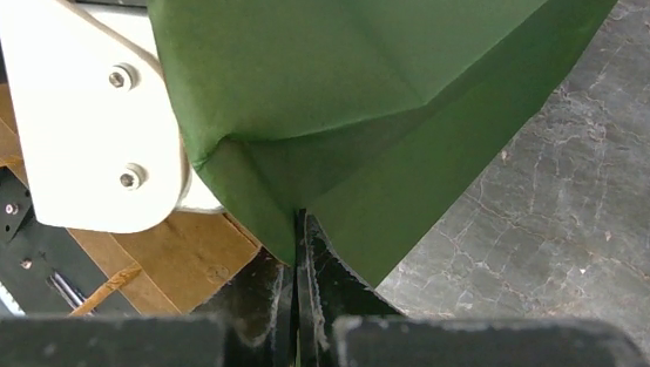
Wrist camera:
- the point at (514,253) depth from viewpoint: 31.3 centimetres
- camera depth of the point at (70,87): 9.3 centimetres
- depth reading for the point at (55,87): 9.3 centimetres
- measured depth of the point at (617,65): 29.9 centimetres
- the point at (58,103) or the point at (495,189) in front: The point at (58,103)
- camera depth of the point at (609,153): 29.8 centimetres
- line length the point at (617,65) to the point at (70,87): 30.4 centimetres
